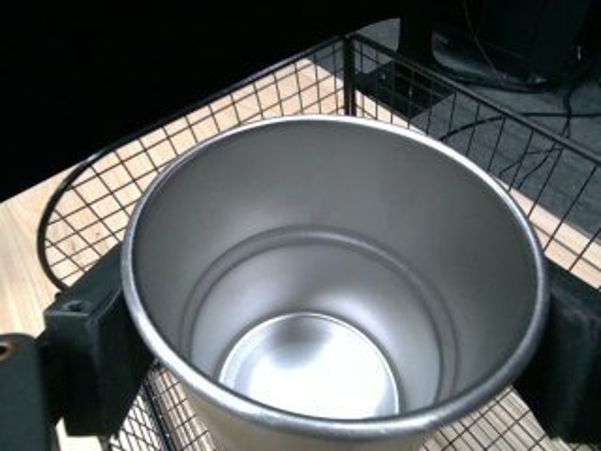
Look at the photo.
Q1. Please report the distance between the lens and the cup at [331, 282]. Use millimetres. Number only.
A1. 128

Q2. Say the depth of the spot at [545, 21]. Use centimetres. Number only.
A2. 125.4

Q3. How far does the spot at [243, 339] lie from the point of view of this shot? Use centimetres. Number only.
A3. 12.8

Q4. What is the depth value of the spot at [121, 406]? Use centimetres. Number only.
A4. 7.1

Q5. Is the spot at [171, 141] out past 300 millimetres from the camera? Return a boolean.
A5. True

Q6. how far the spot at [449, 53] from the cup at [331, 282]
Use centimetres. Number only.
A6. 163.8

